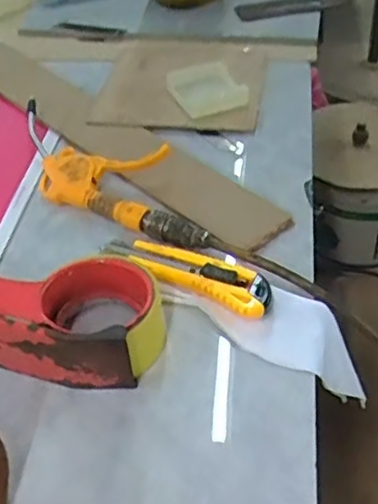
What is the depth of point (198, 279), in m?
0.514
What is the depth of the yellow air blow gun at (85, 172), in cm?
61.6
